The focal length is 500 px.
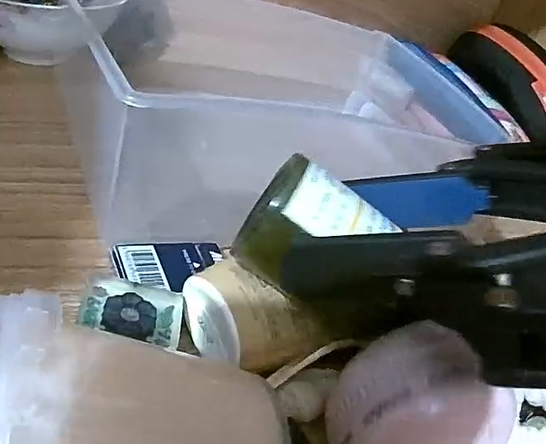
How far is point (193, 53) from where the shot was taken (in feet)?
1.061

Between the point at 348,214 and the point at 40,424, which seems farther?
the point at 348,214

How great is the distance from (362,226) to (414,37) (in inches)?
16.89

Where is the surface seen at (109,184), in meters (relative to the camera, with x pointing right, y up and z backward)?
(-0.059, 0.014, -0.176)

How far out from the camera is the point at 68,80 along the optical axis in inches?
9.43

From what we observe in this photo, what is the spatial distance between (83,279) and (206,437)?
111 mm

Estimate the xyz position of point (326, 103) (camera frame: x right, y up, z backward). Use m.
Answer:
(0.047, 0.097, -0.408)

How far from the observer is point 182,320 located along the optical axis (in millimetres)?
175

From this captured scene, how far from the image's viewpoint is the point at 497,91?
0.449m

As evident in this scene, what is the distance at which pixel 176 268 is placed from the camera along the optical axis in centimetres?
19.5

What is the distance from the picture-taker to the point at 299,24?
34.3 centimetres

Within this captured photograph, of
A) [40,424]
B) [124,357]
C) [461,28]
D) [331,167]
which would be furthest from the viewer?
[461,28]

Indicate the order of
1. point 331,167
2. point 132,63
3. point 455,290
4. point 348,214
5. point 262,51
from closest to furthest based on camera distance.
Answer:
point 455,290 → point 348,214 → point 331,167 → point 132,63 → point 262,51

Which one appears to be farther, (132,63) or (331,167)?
(132,63)

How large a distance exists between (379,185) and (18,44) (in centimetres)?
24.0

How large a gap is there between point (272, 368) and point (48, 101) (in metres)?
0.206

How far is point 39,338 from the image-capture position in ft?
0.274

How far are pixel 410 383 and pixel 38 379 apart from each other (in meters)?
0.094

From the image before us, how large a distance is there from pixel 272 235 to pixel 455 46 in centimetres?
45.3

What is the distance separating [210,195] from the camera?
0.197 m

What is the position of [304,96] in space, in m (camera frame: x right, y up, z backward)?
(0.028, 0.099, -0.394)

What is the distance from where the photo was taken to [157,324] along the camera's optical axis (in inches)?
6.47

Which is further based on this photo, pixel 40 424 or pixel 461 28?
pixel 461 28
